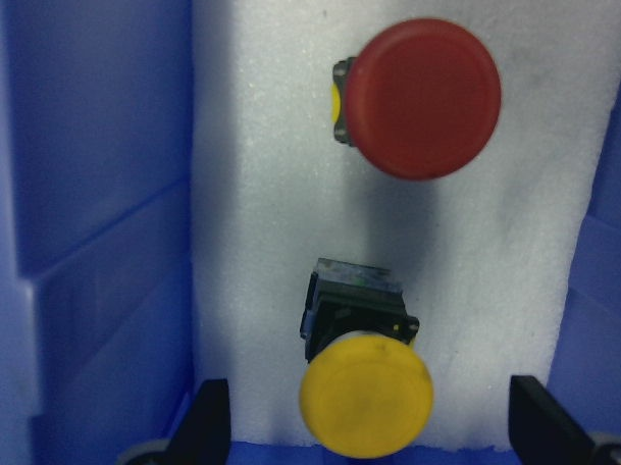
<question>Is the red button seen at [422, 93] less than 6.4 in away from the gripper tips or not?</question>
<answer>yes</answer>
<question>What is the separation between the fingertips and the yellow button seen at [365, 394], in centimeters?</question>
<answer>That's about 3.2 cm.</answer>
